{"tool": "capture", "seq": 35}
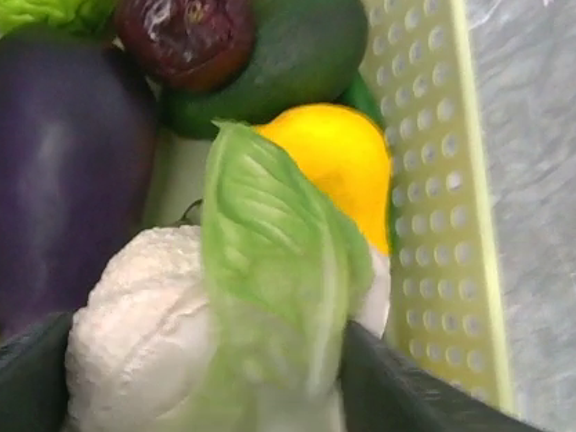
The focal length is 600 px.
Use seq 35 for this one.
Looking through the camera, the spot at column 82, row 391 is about 12.1 centimetres away.
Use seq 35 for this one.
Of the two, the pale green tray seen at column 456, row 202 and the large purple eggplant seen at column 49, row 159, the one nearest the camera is the large purple eggplant.
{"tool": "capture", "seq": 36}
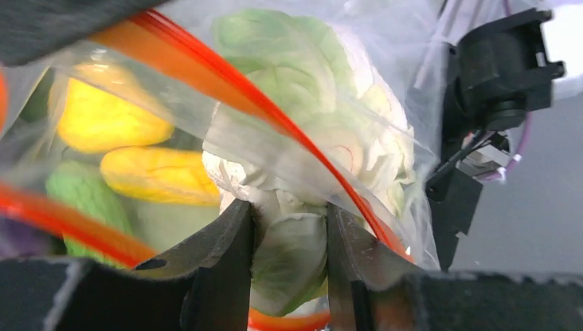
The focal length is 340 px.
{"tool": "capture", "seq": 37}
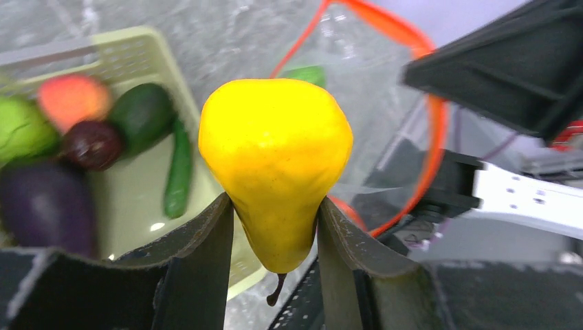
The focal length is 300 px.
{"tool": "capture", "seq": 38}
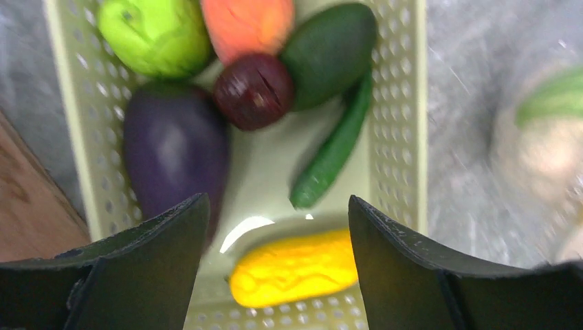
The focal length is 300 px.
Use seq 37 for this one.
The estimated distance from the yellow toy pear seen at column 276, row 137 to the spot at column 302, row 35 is 43.3 centimetres.
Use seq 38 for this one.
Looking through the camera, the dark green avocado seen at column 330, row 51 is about 19.4 centimetres away.
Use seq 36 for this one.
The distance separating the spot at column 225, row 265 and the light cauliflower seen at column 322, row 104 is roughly 7.0 centimetres.
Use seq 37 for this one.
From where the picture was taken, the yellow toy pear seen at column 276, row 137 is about 9.9 centimetres away.
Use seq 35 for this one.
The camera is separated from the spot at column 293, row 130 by 23.2 centimetres.
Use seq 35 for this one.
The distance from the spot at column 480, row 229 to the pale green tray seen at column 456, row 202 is 1.7 centimetres.
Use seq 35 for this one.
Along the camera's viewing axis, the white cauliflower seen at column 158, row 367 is 11.9 centimetres out.
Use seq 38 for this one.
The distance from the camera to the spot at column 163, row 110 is 18.3 centimetres.
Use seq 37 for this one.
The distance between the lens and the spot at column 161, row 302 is 6.1 centimetres.
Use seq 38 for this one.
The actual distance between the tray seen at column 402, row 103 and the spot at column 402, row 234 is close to 12.8 centimetres.
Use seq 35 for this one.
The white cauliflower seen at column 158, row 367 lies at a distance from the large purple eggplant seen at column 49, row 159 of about 12.2 centimetres.
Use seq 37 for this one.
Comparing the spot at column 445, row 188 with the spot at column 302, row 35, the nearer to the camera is the spot at column 445, row 188.
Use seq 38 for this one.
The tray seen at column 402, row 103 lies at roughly 19.8 centimetres from the camera.
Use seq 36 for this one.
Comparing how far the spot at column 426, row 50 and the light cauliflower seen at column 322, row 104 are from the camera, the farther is the spot at column 426, row 50.
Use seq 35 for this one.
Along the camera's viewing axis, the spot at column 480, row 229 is 24.0 centimetres out.
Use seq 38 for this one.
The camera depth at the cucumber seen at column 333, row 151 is 23.5 centimetres.
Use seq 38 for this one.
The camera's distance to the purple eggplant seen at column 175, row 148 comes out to 18.6 centimetres.
